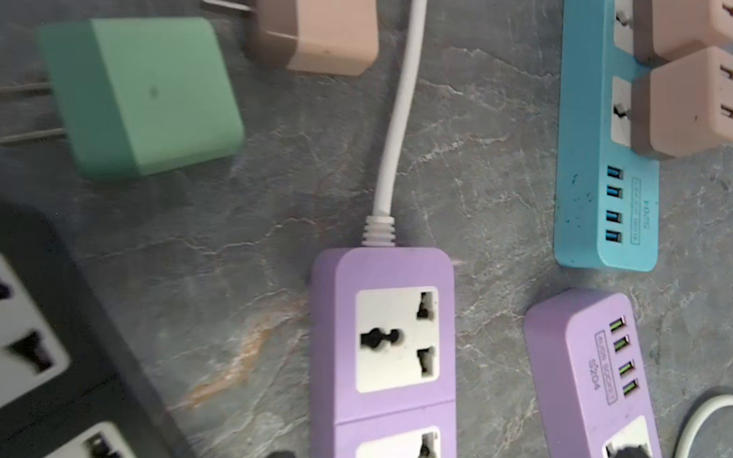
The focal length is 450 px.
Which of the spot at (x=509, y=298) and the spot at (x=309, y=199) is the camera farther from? spot at (x=509, y=298)
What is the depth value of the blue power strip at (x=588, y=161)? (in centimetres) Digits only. 21.9
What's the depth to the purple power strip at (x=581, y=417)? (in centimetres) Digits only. 19.9
